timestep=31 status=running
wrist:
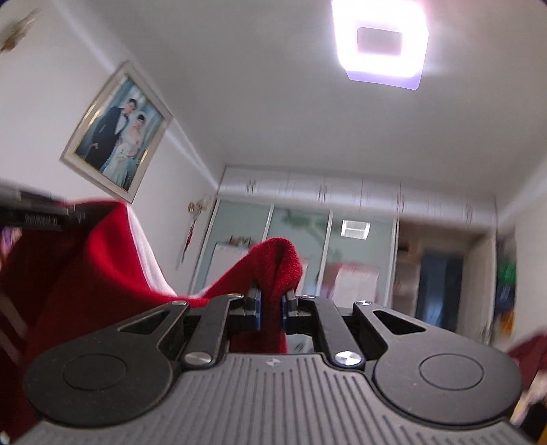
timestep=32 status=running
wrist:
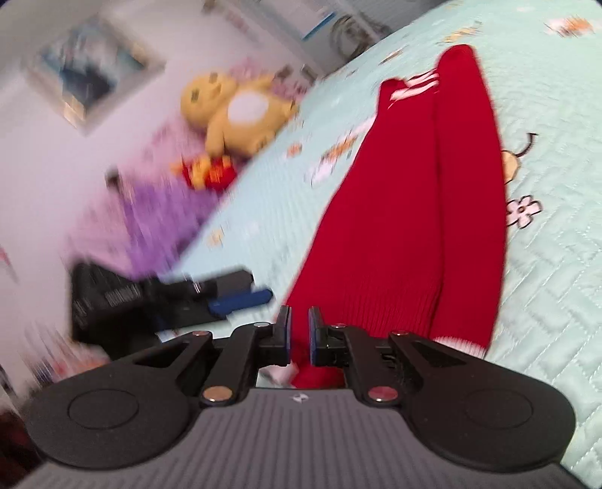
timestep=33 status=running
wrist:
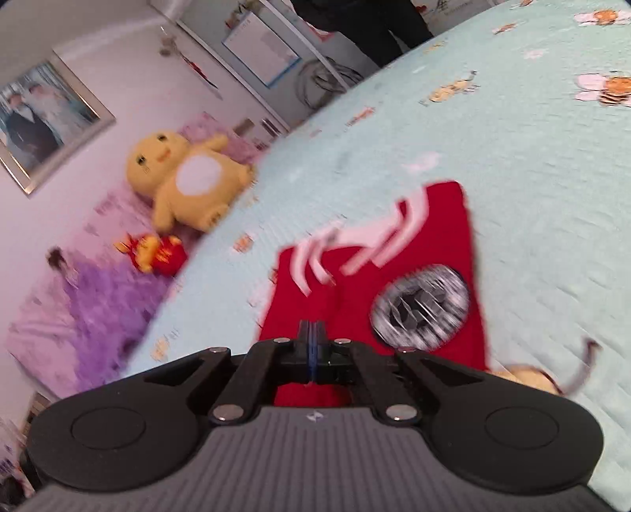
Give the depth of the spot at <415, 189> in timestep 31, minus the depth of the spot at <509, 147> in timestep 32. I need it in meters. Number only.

2.29

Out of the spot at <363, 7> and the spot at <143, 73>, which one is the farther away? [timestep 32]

spot at <363, 7>

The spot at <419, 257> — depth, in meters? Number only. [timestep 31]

2.42

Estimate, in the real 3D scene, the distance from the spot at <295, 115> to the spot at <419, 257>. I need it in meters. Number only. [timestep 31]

1.94

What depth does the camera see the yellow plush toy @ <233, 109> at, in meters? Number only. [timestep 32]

1.30

